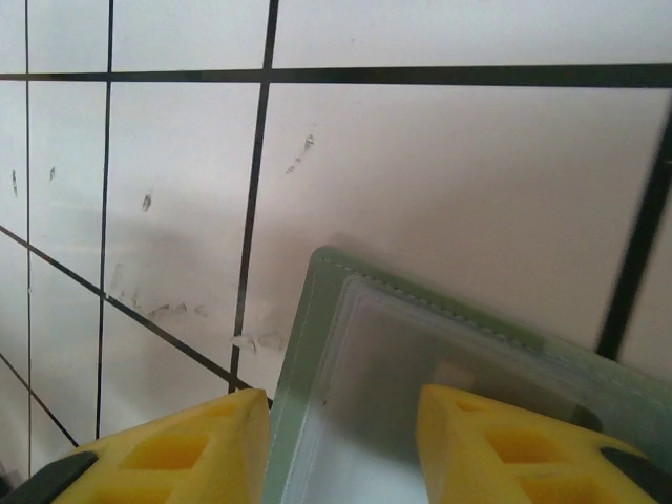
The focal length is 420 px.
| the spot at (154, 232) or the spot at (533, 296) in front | spot at (533, 296) |
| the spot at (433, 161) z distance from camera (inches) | 3.7 |
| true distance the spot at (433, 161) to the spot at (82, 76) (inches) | 7.3 |
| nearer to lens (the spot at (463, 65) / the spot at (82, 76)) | spot at (463, 65) |
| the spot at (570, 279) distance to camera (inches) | 3.1 |
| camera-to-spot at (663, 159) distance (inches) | 2.7 |
